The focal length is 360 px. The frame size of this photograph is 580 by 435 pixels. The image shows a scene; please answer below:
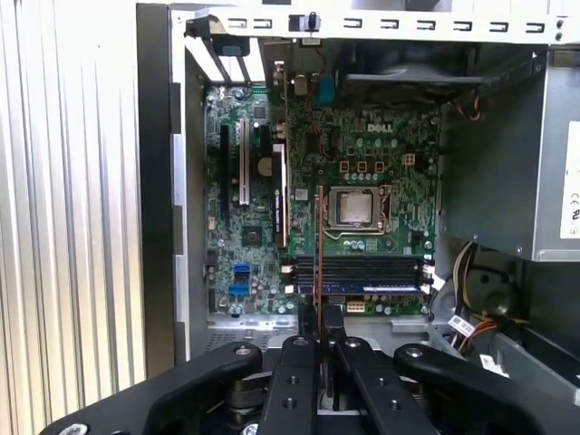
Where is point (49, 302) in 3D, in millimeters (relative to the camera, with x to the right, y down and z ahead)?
(-274, 92, 402)

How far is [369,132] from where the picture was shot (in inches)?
14.74

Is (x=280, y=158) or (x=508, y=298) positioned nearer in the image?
(x=280, y=158)

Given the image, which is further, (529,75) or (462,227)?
(462,227)

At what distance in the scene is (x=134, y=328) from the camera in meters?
0.406

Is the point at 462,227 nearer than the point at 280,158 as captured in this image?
No

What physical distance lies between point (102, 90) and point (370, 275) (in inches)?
13.61

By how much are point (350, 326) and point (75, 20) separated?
444 mm

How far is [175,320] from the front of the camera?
0.770 ft

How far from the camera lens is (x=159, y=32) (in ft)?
0.698

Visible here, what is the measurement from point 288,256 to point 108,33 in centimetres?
30.1

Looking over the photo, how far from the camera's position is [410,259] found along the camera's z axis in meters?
0.384

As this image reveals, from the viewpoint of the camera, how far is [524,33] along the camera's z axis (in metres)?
0.214

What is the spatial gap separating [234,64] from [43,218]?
27.4 centimetres

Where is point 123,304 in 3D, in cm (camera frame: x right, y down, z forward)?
(-18.9, 9.3, 40.2)

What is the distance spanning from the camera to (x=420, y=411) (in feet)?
0.254

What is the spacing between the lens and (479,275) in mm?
401

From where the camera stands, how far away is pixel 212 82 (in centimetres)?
36.5

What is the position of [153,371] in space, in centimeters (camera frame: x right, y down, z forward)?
(-9.0, 9.9, 23.4)

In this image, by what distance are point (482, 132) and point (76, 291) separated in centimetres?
44.6

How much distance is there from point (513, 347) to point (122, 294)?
401 millimetres

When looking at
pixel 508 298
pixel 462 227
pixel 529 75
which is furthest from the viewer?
pixel 508 298

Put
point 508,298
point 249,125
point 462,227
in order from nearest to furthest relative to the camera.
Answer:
point 462,227
point 249,125
point 508,298
